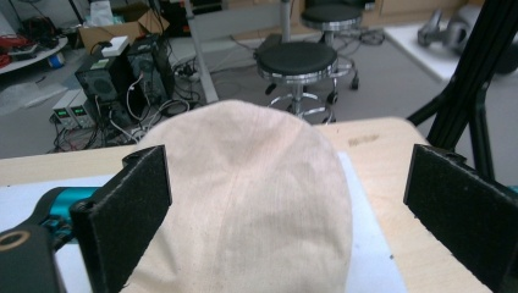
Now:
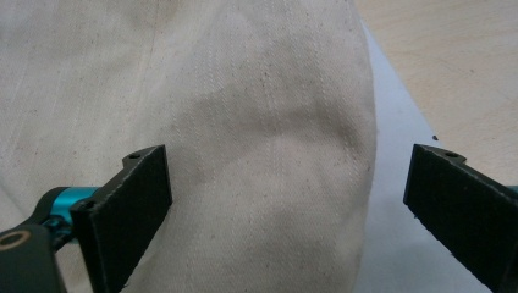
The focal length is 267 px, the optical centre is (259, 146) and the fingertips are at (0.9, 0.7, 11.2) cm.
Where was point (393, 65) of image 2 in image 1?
[373, 205]
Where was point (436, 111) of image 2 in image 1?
[397, 240]
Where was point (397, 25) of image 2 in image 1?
[379, 178]
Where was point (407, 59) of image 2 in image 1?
[383, 202]
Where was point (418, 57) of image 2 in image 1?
[390, 202]
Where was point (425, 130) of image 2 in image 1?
[385, 251]
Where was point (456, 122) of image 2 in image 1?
[409, 249]
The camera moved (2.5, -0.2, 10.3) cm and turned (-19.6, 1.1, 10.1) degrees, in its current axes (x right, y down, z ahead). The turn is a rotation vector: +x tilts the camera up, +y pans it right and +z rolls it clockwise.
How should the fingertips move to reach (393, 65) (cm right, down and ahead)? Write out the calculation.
Match in image 1: (373, 205)
Lens distortion: small
Without the rotation = (373, 205) rotated by (19.6, -1.1, -10.1) degrees = (367, 93)
Disparity in y = 93 − 65 = 28 px
Pixels from centre = 93 − 146 = -53 px
Depth = (focal length × move down − pixels from centre × move ahead) / disparity = (267 × (-0.2) − (-53) × 10.3) / 28 = (-53.4 − (-545.9)) / 28 = 492.5 / 28 = 17.6 cm
Right of the camera ≈ 9.0 cm
Down from the camera ≈ -5.4 cm
Offset = (right, down, depth) − fingertips = (9.0, -5.4, 17.6) − (0.9, 0.7, 11.2) = (8.1, -6.1, 6.4) cm
Between the fingers? no
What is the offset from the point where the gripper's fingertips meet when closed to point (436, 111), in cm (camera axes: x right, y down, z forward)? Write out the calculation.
Match in image 1: (397, 240)
Lens distortion: small
Without the rotation = (397, 240) rotated by (19.6, -1.1, -10.1) degrees = (391, 122)
Disparity in x = 391 − 436 = -45 px
Pixels from centre = 391 − 259 = 132 px
Depth = (focal length × move right − pixels from centre × move ahead) / disparity = (267 × 2.5 − 132 × 10.3) / (-45) = (667.5 − 1359.6) / (-45) = -692.1 / (-45) = 15.4 cm
Right of the camera ≈ 10.4 cm
Down from the camera ≈ -2.0 cm
Offset = (right, down, depth) − fingertips = (10.4, -2.0, 15.4) − (0.9, 0.7, 11.2) = (9.5, -2.7, 4.2) cm
Between the fingers? no
